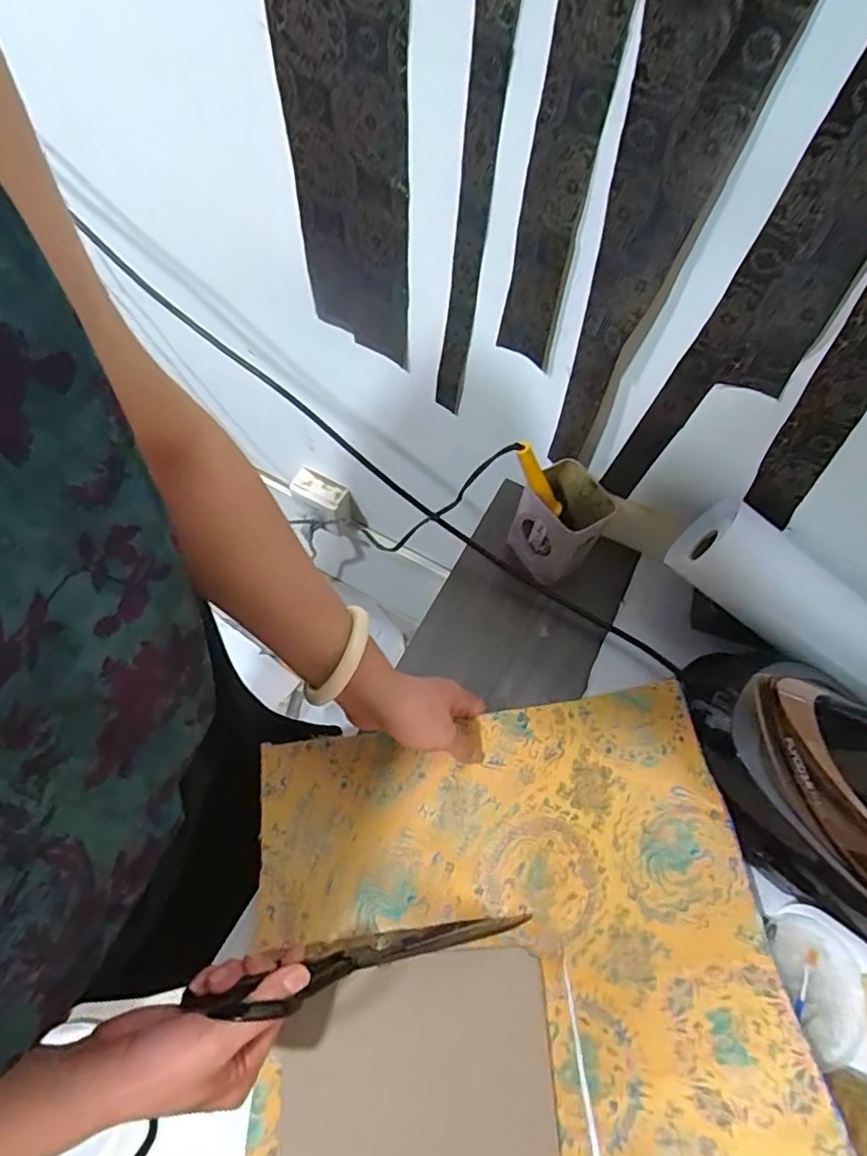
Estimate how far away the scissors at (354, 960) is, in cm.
43.3
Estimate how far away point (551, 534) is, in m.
0.56
